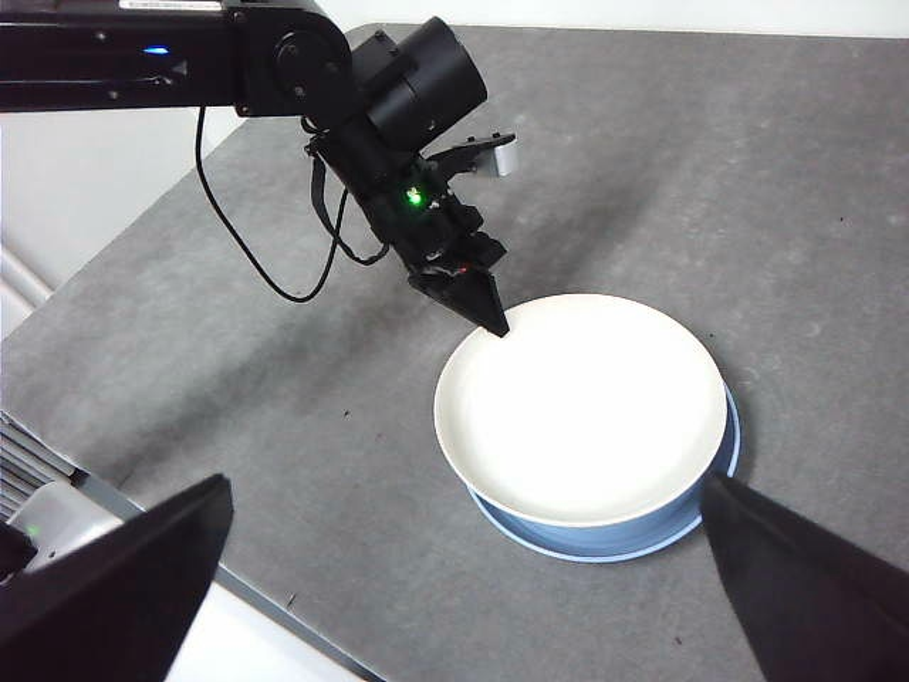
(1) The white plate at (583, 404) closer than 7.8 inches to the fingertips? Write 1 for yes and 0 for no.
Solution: 0
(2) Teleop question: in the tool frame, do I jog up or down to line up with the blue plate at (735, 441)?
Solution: down
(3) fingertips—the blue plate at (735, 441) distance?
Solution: roughly 14.7 inches
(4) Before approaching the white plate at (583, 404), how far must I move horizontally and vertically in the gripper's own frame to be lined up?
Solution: right: 3.4 inches, down: 5.8 inches
